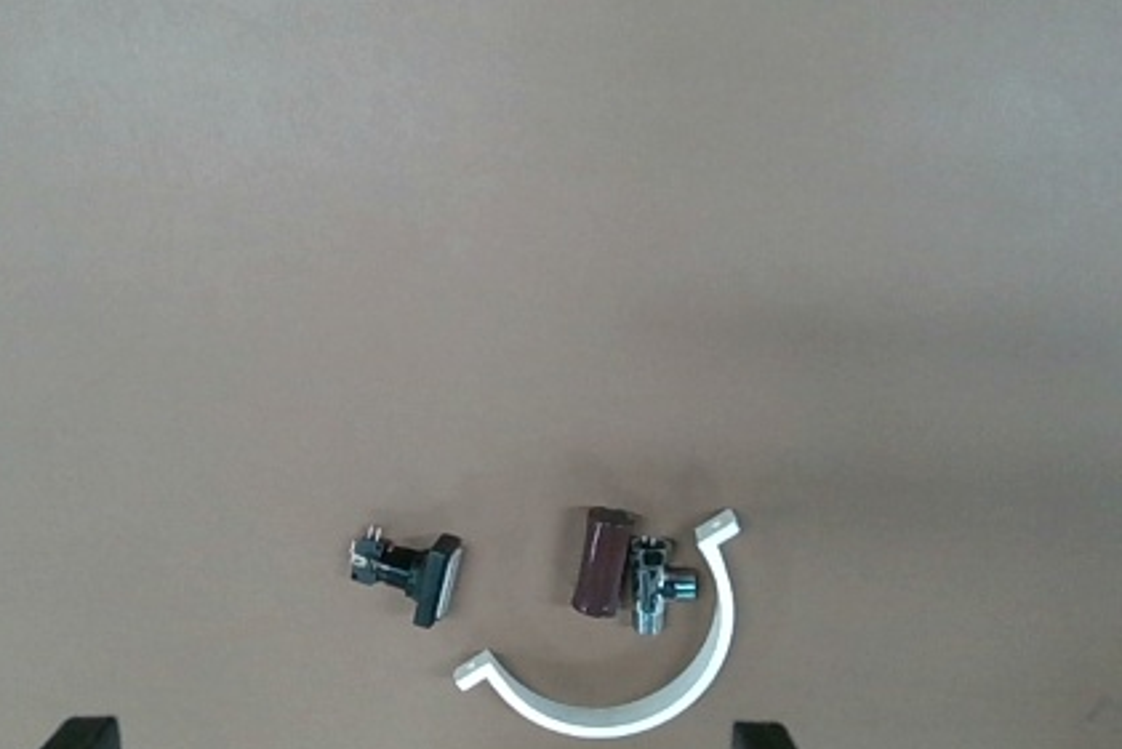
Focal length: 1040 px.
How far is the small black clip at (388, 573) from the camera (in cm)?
64.0
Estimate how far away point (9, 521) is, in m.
0.648
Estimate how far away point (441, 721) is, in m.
0.665
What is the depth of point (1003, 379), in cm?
60.6
